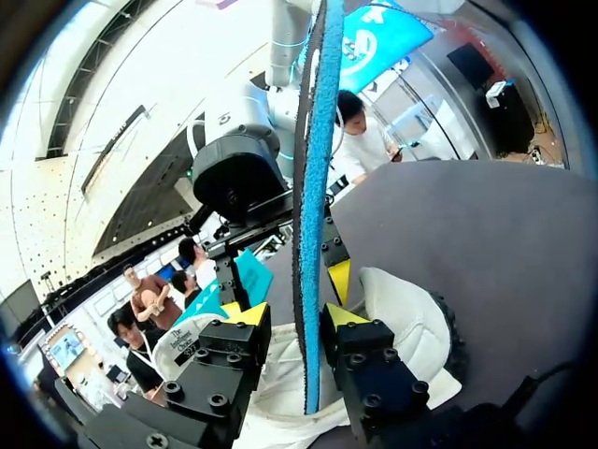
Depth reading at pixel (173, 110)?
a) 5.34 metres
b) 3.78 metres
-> b
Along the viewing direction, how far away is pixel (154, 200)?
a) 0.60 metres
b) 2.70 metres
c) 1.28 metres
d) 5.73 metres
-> d
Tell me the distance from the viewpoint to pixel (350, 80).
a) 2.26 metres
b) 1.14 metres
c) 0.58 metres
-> b
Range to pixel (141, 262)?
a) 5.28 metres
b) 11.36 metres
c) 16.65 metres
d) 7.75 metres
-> a
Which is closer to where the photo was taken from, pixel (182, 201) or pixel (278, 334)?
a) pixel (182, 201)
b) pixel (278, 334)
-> b
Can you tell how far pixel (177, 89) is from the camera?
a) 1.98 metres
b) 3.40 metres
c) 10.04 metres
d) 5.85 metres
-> b
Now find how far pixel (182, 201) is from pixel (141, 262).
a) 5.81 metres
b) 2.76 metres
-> b
